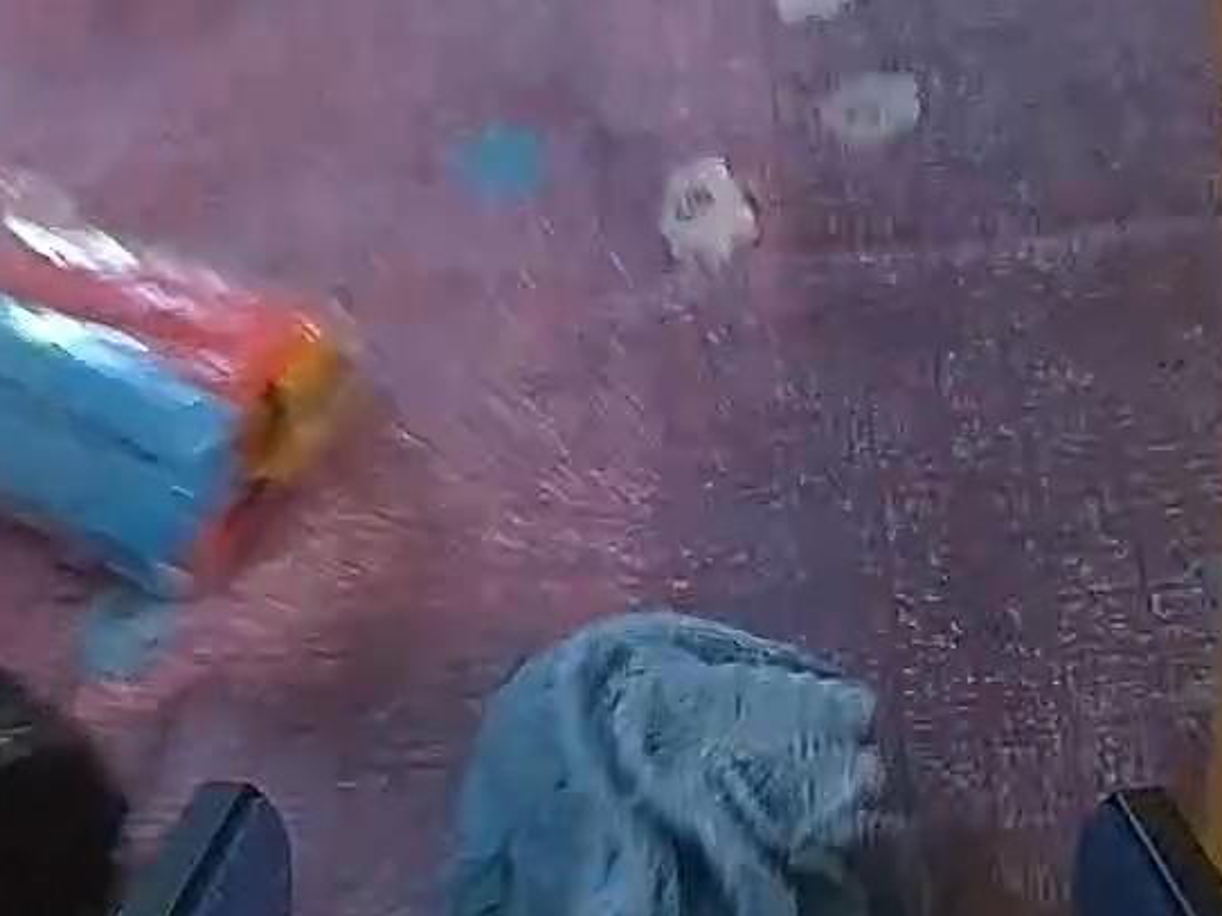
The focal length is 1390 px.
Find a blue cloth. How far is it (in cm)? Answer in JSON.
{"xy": [678, 849], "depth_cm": 13.3}
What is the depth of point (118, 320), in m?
0.224
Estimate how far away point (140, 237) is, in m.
0.263
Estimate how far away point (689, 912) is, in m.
0.131
